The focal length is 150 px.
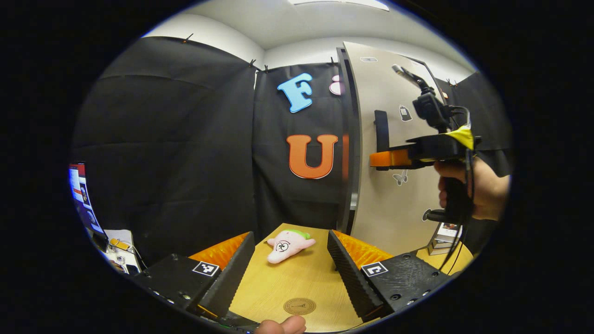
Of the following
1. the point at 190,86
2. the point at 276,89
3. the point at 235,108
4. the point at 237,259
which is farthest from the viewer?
the point at 276,89

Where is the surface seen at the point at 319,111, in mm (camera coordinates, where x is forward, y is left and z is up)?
(843, -143, 406)

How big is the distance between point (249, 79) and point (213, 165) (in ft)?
2.296

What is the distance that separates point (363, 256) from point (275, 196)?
871 mm

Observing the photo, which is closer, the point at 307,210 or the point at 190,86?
the point at 190,86

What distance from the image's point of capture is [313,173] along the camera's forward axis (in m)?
0.837

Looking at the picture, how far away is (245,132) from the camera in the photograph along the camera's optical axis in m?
0.842

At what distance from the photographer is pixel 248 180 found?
0.886m

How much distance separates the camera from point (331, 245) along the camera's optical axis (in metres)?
0.129

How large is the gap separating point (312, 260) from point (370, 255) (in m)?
0.570

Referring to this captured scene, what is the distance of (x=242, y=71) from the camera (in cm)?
74.4

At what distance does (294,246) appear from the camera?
0.525m

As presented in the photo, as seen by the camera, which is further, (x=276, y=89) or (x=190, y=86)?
(x=276, y=89)

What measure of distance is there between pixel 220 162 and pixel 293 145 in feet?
1.478

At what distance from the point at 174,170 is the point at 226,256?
74.6 cm

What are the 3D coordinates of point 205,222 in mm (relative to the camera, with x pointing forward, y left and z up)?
(685, 534, -362)

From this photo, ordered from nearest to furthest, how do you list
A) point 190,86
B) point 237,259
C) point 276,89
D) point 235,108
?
point 237,259
point 190,86
point 235,108
point 276,89

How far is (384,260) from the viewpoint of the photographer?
0.215 feet

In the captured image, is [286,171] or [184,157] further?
[286,171]

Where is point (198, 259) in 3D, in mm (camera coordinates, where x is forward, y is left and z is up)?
(69, 72, -76)

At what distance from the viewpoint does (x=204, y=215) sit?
2.254 feet

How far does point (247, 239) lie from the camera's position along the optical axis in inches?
4.71

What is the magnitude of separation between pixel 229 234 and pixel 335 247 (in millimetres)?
921
